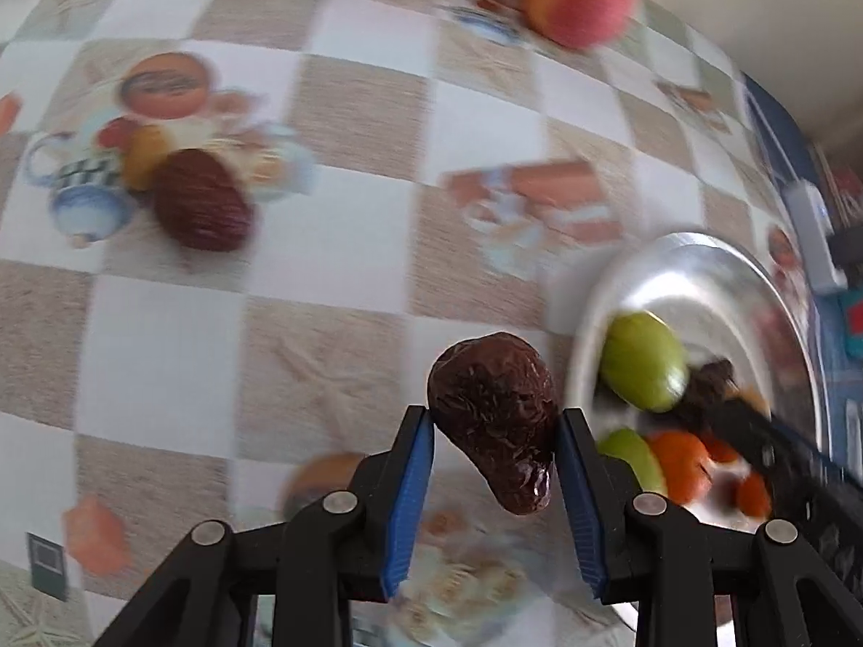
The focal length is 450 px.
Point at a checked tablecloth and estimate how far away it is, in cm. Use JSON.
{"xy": [177, 342], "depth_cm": 13.1}
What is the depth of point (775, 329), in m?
0.26
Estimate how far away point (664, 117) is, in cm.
29.1
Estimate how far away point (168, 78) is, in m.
0.15
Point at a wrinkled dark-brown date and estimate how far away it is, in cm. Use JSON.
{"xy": [496, 422], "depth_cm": 11.2}
